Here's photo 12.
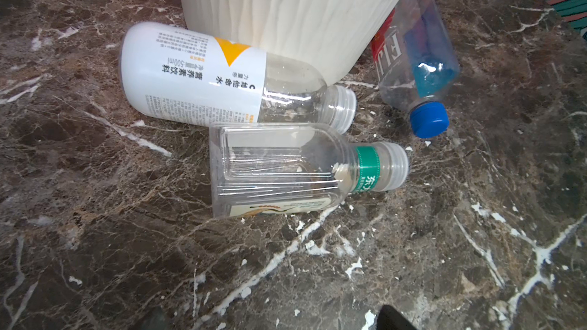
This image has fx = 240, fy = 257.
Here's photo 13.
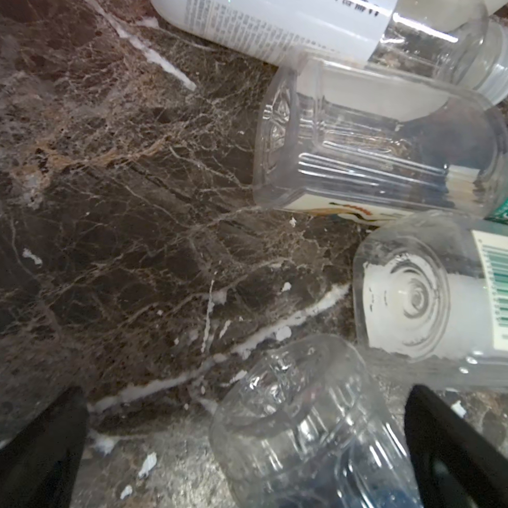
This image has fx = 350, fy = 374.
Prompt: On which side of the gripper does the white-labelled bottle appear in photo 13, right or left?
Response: right

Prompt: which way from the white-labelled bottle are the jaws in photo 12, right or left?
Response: right

